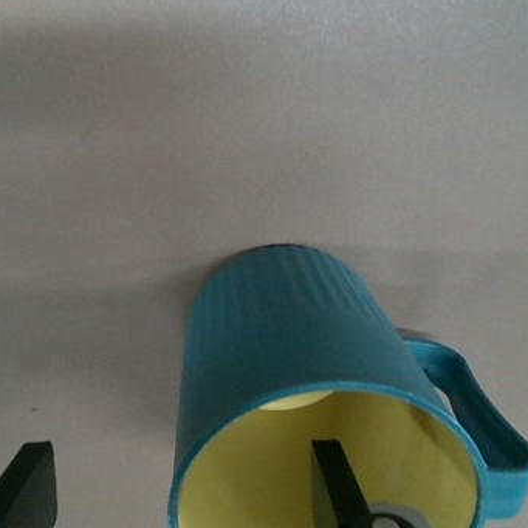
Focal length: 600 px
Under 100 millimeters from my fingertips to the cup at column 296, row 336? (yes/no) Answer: yes
